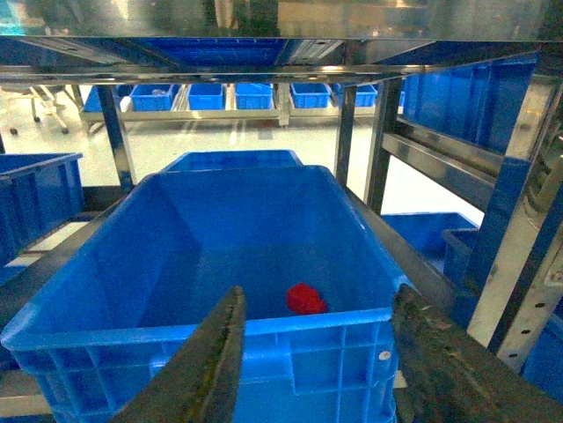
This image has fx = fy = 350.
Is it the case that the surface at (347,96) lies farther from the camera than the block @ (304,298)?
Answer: Yes.
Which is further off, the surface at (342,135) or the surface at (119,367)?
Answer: The surface at (342,135), it's more distant.
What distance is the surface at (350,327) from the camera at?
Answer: Roughly 269 mm.
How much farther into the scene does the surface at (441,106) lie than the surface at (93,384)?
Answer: 560 mm.
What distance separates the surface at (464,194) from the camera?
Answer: 651 mm, roughly.
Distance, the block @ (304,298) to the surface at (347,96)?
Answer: They're about 693 mm apart.
